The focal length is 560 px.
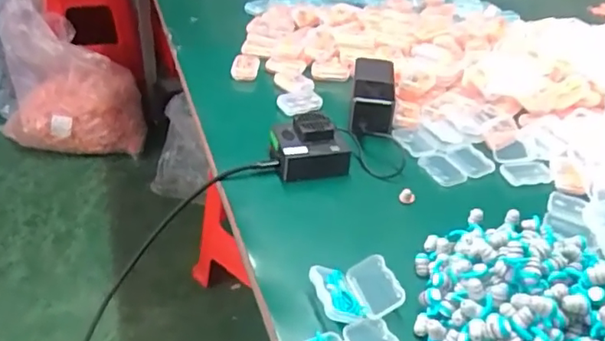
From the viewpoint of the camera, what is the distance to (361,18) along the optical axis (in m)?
0.94

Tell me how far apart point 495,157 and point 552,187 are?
7.5cm

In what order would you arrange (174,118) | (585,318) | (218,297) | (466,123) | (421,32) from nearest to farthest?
(585,318)
(466,123)
(421,32)
(218,297)
(174,118)

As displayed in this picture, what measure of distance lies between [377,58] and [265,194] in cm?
31.6

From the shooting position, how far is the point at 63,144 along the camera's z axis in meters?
1.92

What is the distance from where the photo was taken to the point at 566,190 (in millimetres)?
623

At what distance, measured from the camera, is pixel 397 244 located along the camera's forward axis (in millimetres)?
538

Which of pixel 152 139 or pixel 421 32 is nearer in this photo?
pixel 421 32

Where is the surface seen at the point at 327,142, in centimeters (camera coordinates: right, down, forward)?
(2.8, -3.2, 62.3)

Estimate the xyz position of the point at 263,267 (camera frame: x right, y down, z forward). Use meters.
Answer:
(-0.035, 0.088, 0.511)

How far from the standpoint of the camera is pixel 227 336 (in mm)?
1323

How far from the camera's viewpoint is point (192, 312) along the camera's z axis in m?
1.36

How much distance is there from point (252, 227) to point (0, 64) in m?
1.97

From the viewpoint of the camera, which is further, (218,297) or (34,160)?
(34,160)

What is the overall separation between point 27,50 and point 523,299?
1938 millimetres

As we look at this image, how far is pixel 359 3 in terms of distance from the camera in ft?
3.53

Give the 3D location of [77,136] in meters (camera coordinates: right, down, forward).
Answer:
(-0.761, -0.115, 1.900)

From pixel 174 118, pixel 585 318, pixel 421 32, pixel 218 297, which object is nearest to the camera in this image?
pixel 585 318

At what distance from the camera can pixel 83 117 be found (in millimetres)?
1869

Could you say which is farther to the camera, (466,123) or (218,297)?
(218,297)

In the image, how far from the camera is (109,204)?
5.842 ft

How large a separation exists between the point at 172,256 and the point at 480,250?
1.17 m

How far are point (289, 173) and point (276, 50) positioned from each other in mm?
313
